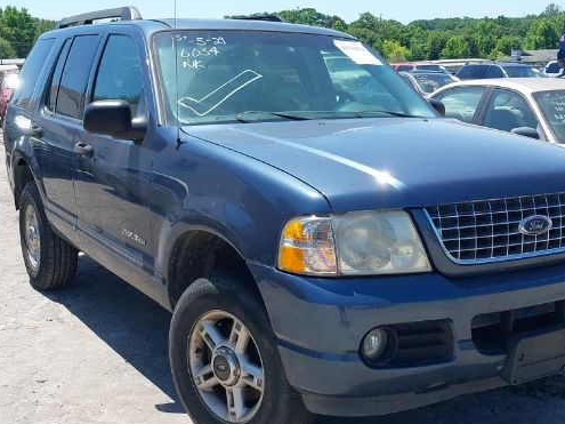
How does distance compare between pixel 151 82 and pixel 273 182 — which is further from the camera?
pixel 151 82

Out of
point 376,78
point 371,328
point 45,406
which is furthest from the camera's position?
point 376,78

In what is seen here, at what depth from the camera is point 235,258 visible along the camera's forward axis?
381 centimetres

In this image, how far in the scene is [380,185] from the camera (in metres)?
3.20

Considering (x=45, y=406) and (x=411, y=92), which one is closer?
(x=45, y=406)

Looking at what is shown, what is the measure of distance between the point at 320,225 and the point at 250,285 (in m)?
0.55

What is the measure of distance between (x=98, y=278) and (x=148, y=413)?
9.27 feet

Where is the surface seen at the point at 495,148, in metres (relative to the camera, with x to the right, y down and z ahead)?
(0.98, -0.29, 3.77)

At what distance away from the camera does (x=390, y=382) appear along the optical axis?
10.1 ft

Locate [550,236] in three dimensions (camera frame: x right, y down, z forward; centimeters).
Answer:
(113, 10, 346)

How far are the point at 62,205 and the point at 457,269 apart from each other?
3.21 metres

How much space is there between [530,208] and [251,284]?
1.20 m

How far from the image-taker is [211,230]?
3.59m

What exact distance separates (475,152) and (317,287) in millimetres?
1075

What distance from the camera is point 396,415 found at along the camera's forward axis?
411 centimetres

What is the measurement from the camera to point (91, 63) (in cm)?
527

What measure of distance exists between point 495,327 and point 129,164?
2.11 m

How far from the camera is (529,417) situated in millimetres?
4051

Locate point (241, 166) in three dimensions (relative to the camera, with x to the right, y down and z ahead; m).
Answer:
(-0.17, -0.19, 3.50)

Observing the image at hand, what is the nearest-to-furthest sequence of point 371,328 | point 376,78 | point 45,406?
point 371,328
point 45,406
point 376,78

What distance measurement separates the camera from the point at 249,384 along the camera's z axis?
3.53 m

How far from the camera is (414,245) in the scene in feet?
10.3
